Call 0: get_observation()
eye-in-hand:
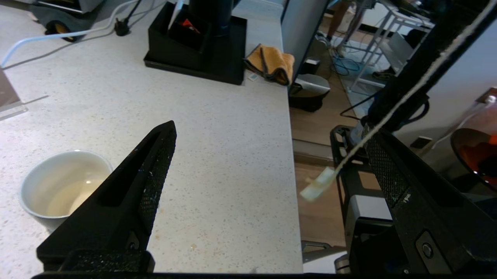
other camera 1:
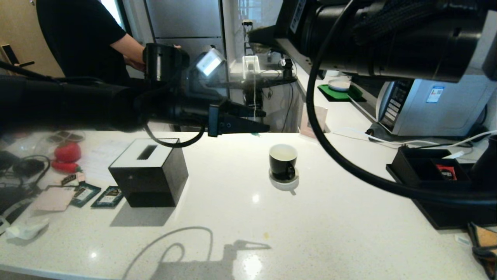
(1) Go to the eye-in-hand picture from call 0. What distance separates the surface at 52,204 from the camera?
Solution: Around 0.300 metres.
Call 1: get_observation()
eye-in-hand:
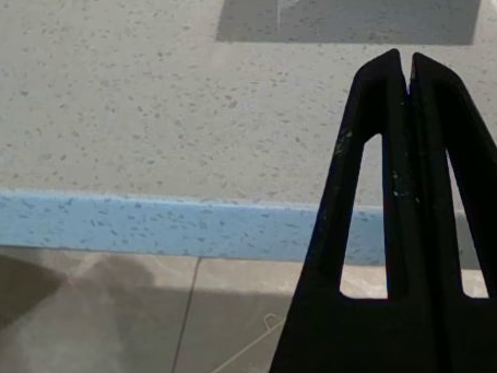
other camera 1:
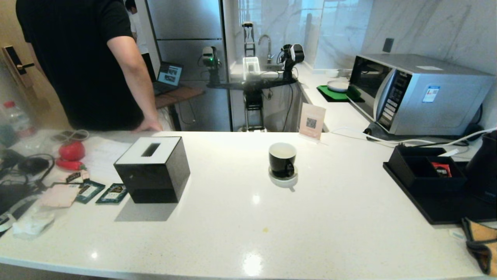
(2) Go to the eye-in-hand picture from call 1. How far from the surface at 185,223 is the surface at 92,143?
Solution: Somewhere around 0.062 metres.
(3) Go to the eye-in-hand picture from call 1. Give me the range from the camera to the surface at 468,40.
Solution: About 0.382 metres.
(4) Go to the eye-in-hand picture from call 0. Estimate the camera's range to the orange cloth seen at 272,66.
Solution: It's 0.679 metres away.
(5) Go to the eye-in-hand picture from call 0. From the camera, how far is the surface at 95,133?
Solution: About 0.441 metres.
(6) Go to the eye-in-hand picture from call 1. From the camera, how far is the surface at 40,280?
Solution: 1.397 metres or so.
